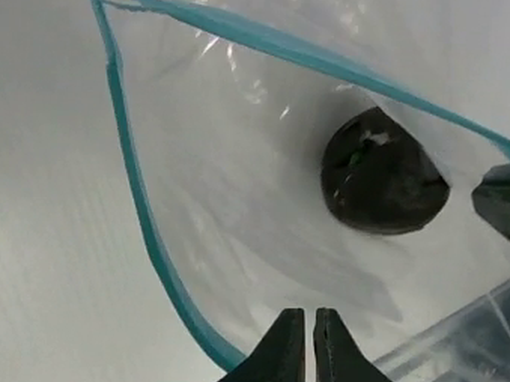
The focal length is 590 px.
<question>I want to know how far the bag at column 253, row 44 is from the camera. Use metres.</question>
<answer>About 0.248 m.</answer>
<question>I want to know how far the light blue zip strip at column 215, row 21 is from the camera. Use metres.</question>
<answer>About 0.235 m.</answer>
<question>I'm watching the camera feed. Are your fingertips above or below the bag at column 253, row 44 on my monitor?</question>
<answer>Below.</answer>
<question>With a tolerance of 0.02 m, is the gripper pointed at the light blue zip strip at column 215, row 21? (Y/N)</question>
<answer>N.</answer>
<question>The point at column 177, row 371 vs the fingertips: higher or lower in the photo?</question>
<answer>Lower.</answer>
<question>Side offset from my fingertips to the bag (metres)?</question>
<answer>0.024 m to the left.</answer>
